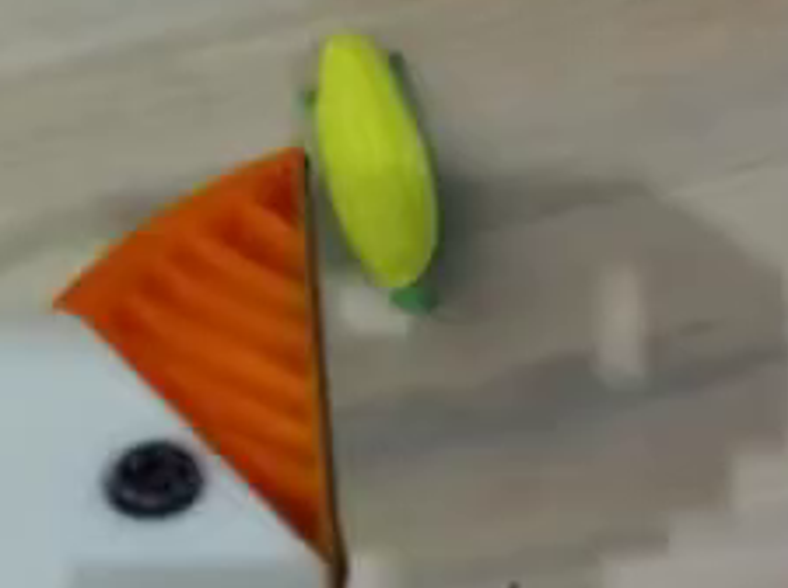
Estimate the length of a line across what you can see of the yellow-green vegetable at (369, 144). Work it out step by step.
True span ≈ 9.5 cm
Edges: (342, 33), (412, 314)
Span in pixels = sqrt((412 - 342)^2 + (314 - 33)^2) = 290 px
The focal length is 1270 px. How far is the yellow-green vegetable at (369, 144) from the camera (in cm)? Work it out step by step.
Distance from the camera = focal length * true span / span in pixels = 1270 * 9.5 / 290 = 41.6 cm
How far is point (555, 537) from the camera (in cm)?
41.0
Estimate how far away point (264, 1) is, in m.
0.436
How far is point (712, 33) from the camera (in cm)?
43.2
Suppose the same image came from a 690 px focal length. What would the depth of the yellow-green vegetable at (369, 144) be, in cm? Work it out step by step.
Distance from the camera = focal length * true span / span in pixels = 690 * 9.5 / 290 = 22.6 cm
